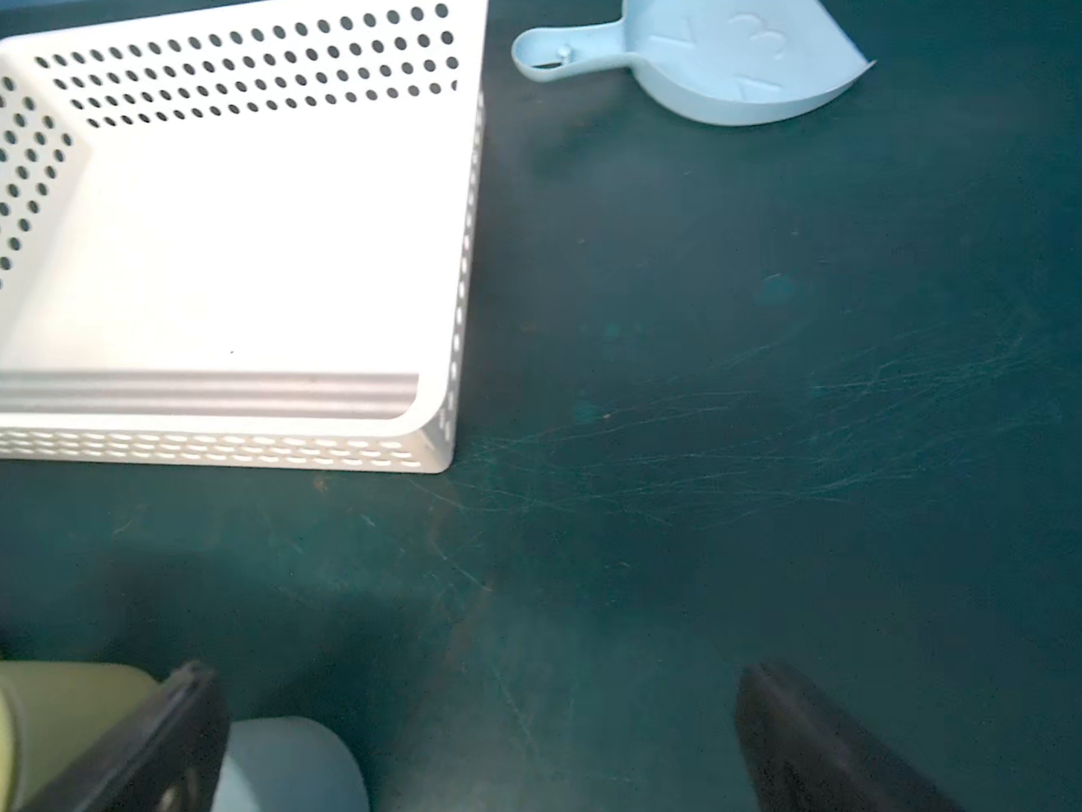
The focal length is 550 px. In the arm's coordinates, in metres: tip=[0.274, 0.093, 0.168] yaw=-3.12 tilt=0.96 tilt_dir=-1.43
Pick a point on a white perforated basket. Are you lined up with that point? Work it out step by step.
White perforated basket: pixel (193, 290)
Spot straight below the gripper: (547, 713)
Offset right in the picture: about -0.215 m
Offset up in the picture: about 0.226 m
Picture right, in the arm's axes = (cos(yaw), sin(yaw)) = (cos(-3.12), sin(-3.12)) = (-1.000, -0.022)
Picture up, in the arm's axes = (-sin(yaw), cos(yaw)) = (0.022, -1.000)
Move = offset right * picture right + offset up * picture up = -0.215 * (-1.000, -0.022) + 0.226 * (0.022, -1.000) = (0.220, -0.221) m
New position = tip + move = (0.274, 0.093) + (0.220, -0.221) = (0.494, -0.128) m
Distance to move = sqrt(0.220^2 + (-0.221)^2) = 0.312 m
Lined up (within 0.02 m)? 0.312 >= 0.02, so no
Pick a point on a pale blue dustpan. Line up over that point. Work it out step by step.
Pale blue dustpan: pixel (736, 50)
Spot straight below the gripper: (547, 713)
Offset right in the picture: about 0.143 m
Offset up in the picture: about 0.351 m
Picture right, in the arm's axes = (cos(yaw), sin(yaw)) = (cos(-3.12), sin(-3.12)) = (-1.000, -0.022)
Picture up, in the arm's axes = (-sin(yaw), cos(yaw)) = (0.022, -1.000)
Move = offset right * picture right + offset up * picture up = 0.143 * (-1.000, -0.022) + 0.351 * (0.022, -1.000) = (-0.135, -0.354) m
New position = tip + move = (0.274, 0.093) + (-0.135, -0.354) = (0.139, -0.261) m
Distance to move = sqrt((-0.135)^2 + (-0.354)^2) = 0.379 m
Lined up already (within 0.02 m)? 0.379 >= 0.02, so no
